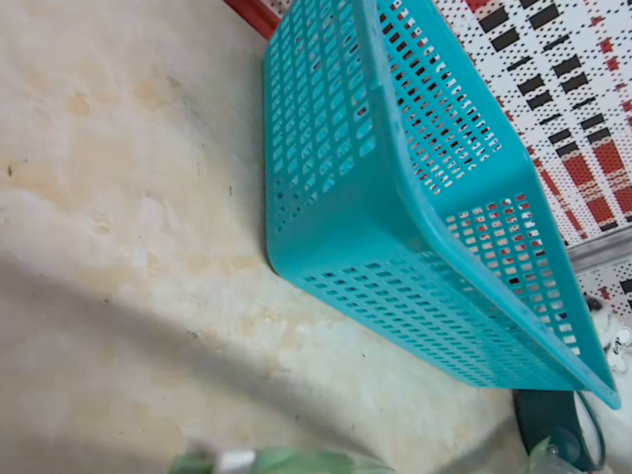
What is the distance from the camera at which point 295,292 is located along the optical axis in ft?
0.955

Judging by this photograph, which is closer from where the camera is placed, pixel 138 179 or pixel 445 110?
pixel 138 179

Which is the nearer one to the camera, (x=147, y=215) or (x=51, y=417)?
(x=51, y=417)

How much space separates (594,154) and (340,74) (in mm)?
538

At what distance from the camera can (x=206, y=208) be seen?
0.251 meters

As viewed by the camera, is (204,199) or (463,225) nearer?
(204,199)

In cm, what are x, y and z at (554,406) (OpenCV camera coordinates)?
(24.3, 17.0, 53.5)

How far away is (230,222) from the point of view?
10.40 inches

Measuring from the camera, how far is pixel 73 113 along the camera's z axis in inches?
7.87

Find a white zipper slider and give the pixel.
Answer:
(227, 472)

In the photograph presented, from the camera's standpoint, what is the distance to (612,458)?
1.905 ft

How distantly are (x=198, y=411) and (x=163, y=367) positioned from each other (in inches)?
0.98

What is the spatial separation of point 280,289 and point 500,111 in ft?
1.049

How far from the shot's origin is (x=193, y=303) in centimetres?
21.7

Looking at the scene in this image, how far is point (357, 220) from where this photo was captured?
225 mm

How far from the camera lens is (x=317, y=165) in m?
0.254

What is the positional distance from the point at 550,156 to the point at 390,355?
0.433 metres

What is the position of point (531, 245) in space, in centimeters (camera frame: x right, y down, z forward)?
(20.4, 1.1, 50.9)
